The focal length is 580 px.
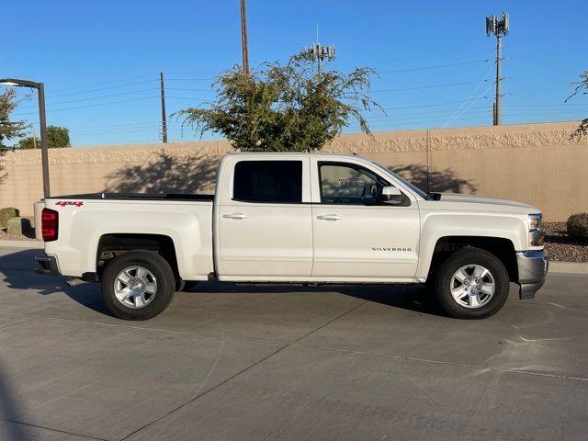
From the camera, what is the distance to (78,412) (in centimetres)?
460

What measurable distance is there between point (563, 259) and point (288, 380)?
321 inches

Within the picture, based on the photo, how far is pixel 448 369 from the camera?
544 cm

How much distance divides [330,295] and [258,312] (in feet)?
4.81

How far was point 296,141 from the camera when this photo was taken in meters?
14.0

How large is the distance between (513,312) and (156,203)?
4794mm

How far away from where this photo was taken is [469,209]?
710cm

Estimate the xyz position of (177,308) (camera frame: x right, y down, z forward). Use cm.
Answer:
(-164, 124, 823)

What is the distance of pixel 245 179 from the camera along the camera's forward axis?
7.41m

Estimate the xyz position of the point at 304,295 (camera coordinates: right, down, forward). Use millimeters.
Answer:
(161, 1144, 8930)

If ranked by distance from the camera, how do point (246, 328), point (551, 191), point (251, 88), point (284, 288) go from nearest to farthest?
point (246, 328) < point (284, 288) < point (251, 88) < point (551, 191)

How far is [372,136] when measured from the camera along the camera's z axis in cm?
1853

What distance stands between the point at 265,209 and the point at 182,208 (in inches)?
40.8

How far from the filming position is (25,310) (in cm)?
824

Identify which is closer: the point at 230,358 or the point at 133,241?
the point at 230,358

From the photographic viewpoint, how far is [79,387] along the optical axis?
5168 mm

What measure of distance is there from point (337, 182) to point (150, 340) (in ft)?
9.80

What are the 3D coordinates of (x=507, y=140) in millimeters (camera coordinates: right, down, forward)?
(6261, -2356, 17125)

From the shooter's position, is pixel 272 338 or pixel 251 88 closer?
pixel 272 338

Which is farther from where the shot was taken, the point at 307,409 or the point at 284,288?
the point at 284,288

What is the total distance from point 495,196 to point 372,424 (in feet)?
47.2

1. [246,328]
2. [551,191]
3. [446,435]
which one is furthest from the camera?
[551,191]

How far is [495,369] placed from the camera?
5.43m
